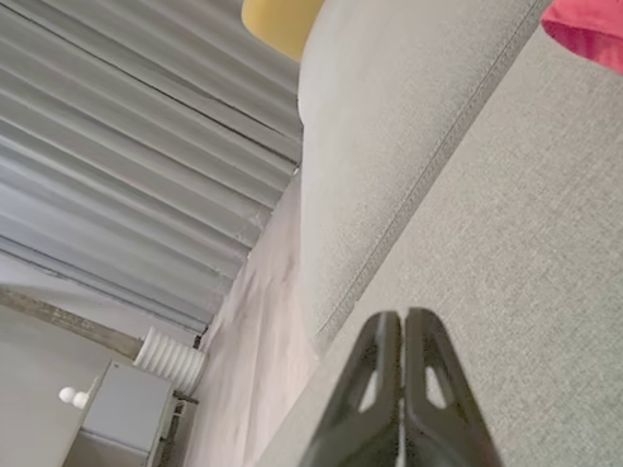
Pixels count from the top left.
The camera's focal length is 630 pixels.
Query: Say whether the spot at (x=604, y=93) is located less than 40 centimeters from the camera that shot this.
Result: Yes.
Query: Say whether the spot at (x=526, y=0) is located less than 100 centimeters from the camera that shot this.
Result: Yes.
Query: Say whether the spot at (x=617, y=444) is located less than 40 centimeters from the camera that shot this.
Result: Yes.
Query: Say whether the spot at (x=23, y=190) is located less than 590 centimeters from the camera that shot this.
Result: Yes.
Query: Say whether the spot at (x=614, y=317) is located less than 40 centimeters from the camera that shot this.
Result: Yes.
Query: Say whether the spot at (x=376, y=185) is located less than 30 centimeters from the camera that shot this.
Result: No.
